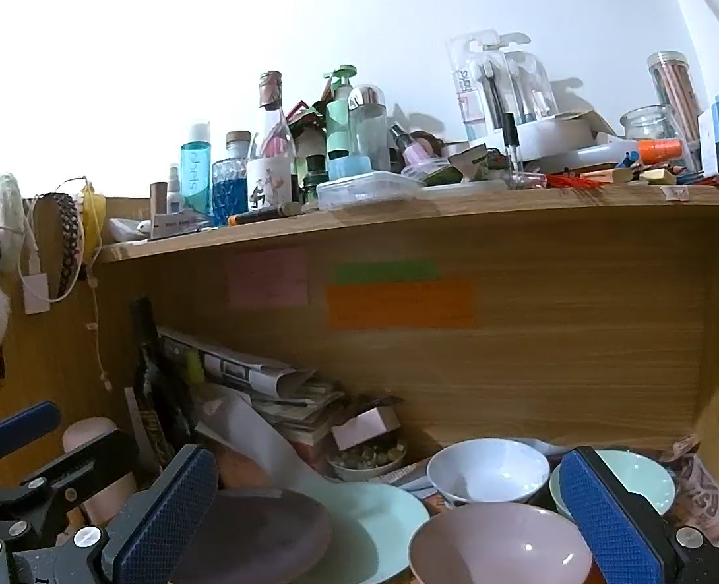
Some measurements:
**am i right that the white bowl at (483, 469) is further from camera than the mauve bowl at (499, 561)
Answer in JSON.**
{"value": true}

**Need depth of the spot at (624, 434) from the camera. Report lengths in cm. Answer in JSON.**
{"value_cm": 44.1}

**From this vantage point, how far off is the spot at (223, 522)? Report lengths in cm. Answer in JSON.**
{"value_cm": 39.3}

**What depth would a depth sensor at the camera report for the spot at (562, 44)? Report lengths in cm. Answer in JSON.**
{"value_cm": 42.5}

**Need the closer of the spot at (188, 434) and the spot at (243, 119) to the camera. Answer in JSON.**
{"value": "spot at (188, 434)"}

**Depth estimate for the spot at (604, 356), please. Report lengths in cm. Answer in JSON.**
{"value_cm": 44.6}

**How far away from the viewer does the spot at (675, 276) sit? Report lengths in cm. Answer in JSON.**
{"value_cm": 39.7}

**how far apart the mauve bowl at (499, 561) and the white bowl at (483, 469)
Report lengths in cm. Answer in JSON.**
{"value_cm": 16.1}

